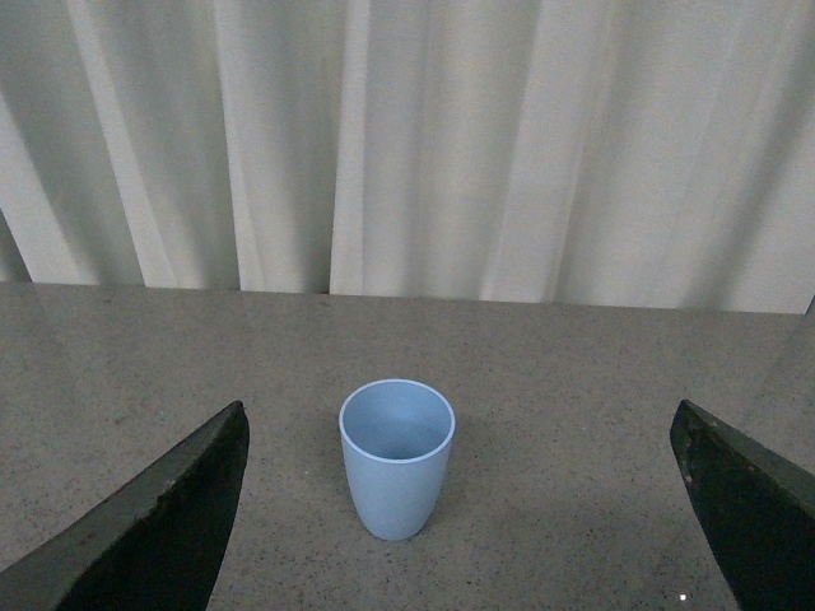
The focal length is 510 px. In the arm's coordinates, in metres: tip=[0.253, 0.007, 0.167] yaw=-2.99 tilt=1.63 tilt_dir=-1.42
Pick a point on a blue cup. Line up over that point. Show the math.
Blue cup: at (397, 423)
Going straight down, the gripper lands: below the picture
Gap right in the picture ≈ -0.010 m
Gap up in the picture ≈ 0.231 m
Picture right, in the arm's axes = (cos(yaw), sin(yaw)) = (cos(-2.99), sin(-2.99)) = (-0.989, -0.151)
Picture up, in the arm's axes = (-sin(yaw), cos(yaw)) = (0.151, -0.989)
Move = gap right × picture right + gap up × picture up = -0.010 × (-0.989, -0.151) + 0.231 × (0.151, -0.989) = (0.045, -0.227) m
Goal = tip + move = (0.253, 0.007) + (0.045, -0.227) = (0.298, -0.220) m
Length of the move = √(0.045² + (-0.227)²) = 0.231 m
Lined up to begin with (within 0.02 m)? 0.231 ≥ 0.02, so no
